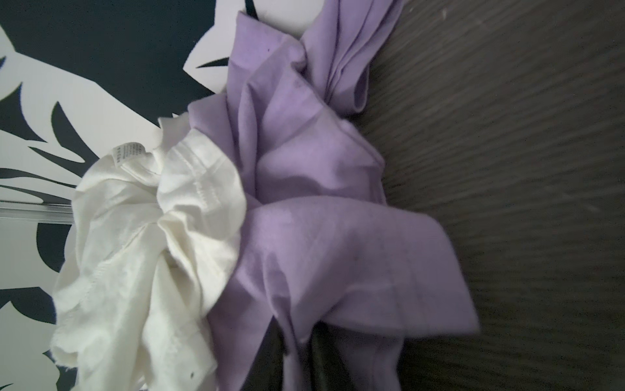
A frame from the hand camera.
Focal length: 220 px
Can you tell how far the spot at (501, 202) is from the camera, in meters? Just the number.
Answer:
0.073
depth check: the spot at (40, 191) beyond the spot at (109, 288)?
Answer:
yes
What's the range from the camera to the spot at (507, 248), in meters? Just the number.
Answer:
0.070
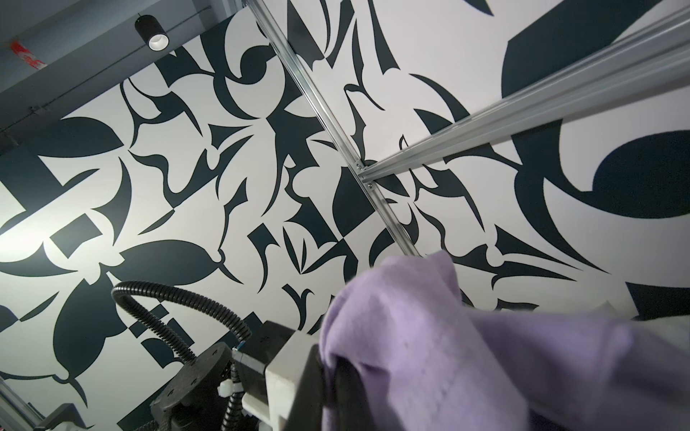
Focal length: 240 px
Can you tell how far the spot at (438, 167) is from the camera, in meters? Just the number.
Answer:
0.425
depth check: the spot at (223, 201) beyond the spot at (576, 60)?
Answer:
yes
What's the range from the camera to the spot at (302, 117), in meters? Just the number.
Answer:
0.687
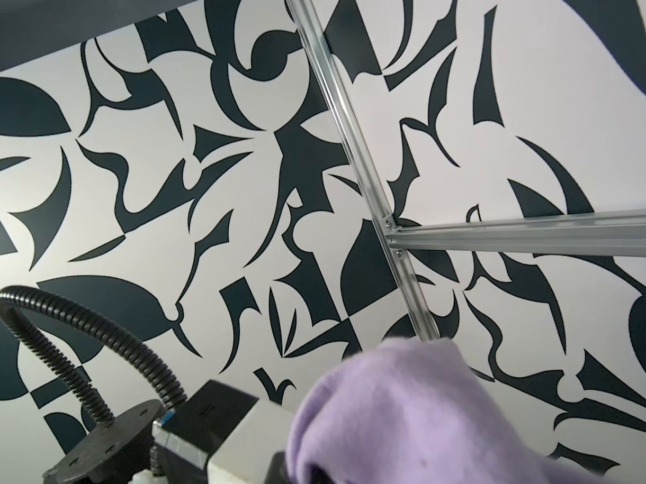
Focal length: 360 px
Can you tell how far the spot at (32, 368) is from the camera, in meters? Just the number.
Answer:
0.585
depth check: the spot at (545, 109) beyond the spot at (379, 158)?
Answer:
no
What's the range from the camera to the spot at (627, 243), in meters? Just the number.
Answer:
0.323
